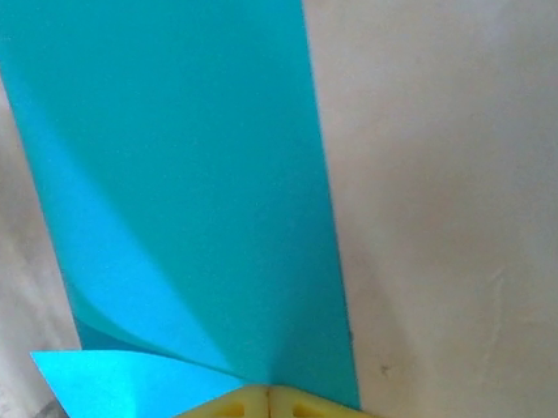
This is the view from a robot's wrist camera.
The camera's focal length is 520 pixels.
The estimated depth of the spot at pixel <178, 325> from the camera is 4.3 in.
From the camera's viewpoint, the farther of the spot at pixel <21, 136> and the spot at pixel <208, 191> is the spot at pixel <21, 136>.
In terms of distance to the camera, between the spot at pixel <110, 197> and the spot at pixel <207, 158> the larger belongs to the spot at pixel <110, 197>.
